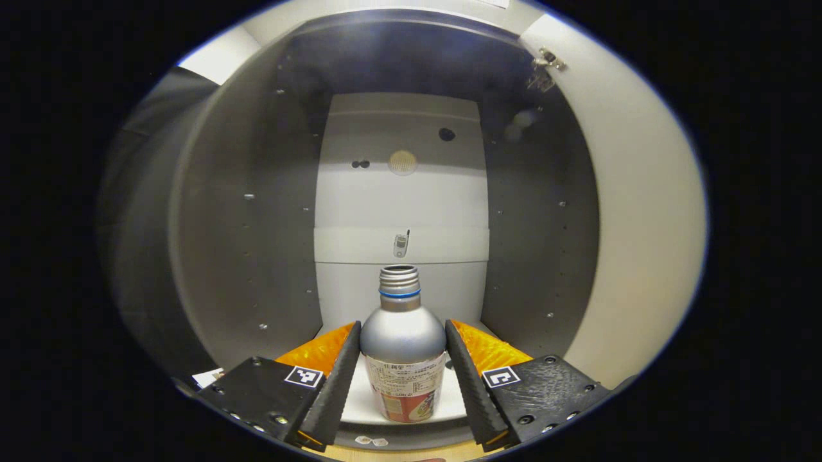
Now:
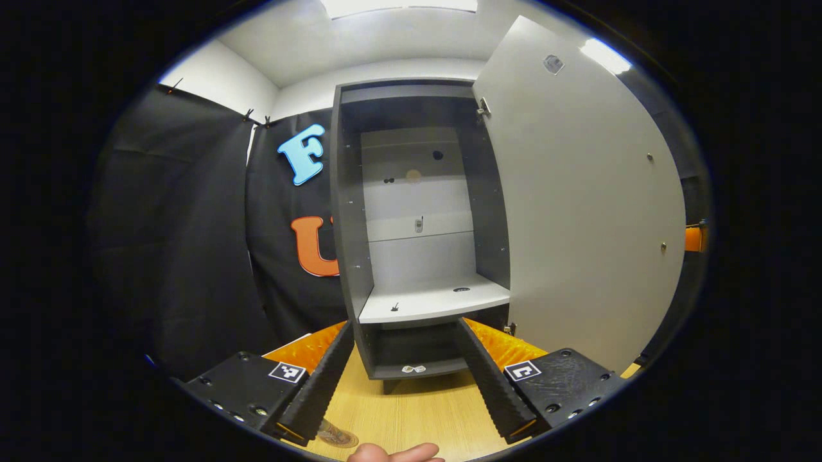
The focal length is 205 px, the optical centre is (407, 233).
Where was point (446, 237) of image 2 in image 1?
[444, 268]
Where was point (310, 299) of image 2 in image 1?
hidden
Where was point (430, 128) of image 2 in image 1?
[439, 97]
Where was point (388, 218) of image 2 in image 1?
[351, 227]
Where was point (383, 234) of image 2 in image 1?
[341, 252]
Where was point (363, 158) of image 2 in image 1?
[327, 128]
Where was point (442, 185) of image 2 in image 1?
[447, 182]
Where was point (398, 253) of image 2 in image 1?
[360, 287]
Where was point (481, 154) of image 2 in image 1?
[530, 134]
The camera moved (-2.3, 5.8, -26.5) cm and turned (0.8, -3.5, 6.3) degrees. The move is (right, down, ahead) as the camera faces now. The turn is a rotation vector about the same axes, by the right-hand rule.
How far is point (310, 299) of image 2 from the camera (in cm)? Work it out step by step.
Same point in image 1: hidden, so can't triangulate
Depth ≈ 77.9 cm
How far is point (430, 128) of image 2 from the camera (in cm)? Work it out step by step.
Same point in image 1: (439, 97)
Lens distortion: too large to triangulate
Depth ≈ 66.7 cm
